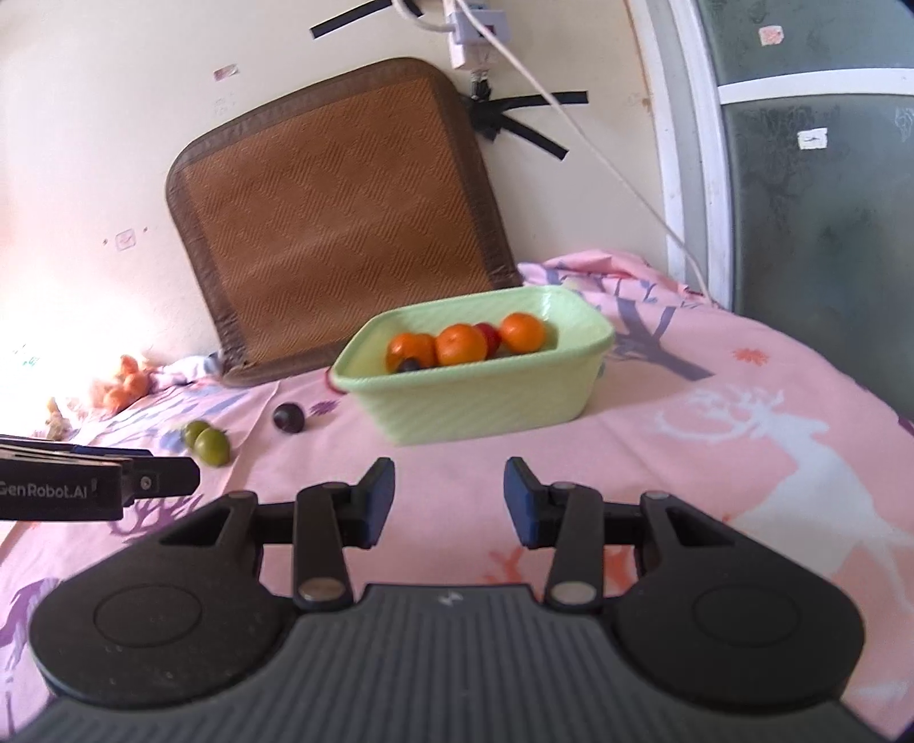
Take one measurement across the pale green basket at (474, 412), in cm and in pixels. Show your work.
Physical size ≈ 15.2 cm
Edges: (337, 387), (612, 345)
Size in pixels = √((612 - 337)² + (387 - 345)²) = 278 px
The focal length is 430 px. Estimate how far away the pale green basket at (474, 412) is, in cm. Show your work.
Depth = focal length × physical size / size in pixels = 430 × 15.2 / 278 = 23.5 cm
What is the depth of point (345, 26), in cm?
38.3
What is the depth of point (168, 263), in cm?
46.0
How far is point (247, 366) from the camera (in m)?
0.479
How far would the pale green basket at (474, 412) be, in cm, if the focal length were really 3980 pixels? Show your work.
Depth = focal length × physical size / size in pixels = 3980 × 15.2 / 278 = 217.6 cm
